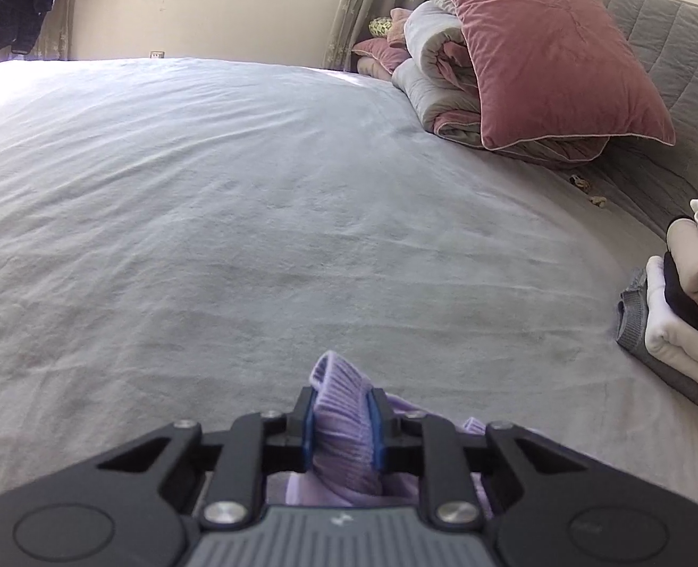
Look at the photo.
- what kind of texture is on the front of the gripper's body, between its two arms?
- raised parallel ridges
- In terms of depth, which comes first from the camera: the pink pillow at (552,45) or the grey bedsheet at (238,226)?
- The grey bedsheet is closer to the camera.
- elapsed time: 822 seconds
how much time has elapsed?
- 822 seconds have elapsed.
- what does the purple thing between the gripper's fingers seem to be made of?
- it seems to be made of a soft knit fabric.
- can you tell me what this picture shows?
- a gripper is holding a piece of purple ribbed fabric over a grey bed, with folded bedding, pink pillows and a stack of folded clothes off to the right.
